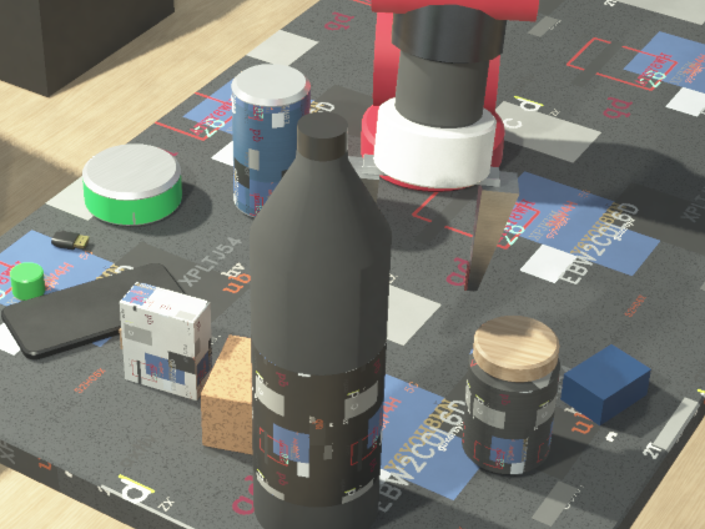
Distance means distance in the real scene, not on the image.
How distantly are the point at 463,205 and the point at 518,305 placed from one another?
14.6cm

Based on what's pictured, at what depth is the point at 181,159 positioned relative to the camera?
5.000ft

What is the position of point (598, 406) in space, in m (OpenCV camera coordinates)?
(0.181, 0.104, 1.239)

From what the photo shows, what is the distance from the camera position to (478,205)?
1168 millimetres

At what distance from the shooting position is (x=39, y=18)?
2759mm

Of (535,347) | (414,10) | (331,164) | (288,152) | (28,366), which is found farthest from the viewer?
(288,152)

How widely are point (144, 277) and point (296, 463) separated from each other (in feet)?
1.067

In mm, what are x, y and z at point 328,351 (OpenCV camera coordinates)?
(-15, 54, 1036)

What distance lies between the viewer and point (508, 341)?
1.161 m

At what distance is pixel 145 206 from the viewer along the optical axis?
1423mm

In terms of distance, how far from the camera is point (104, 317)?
1.323m

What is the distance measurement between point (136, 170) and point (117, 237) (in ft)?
0.208

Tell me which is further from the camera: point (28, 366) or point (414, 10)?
point (28, 366)

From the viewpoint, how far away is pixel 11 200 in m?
2.605

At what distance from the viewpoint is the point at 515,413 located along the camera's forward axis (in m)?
1.160

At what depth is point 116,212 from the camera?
4.673 ft

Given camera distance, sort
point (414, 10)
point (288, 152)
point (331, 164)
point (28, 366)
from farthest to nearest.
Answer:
point (288, 152)
point (28, 366)
point (414, 10)
point (331, 164)

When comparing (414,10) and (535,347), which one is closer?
(414,10)

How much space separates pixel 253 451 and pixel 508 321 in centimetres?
20.2

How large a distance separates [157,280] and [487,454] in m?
0.331

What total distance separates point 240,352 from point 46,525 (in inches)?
35.67

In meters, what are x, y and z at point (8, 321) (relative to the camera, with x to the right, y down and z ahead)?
(-0.271, 0.045, 1.316)
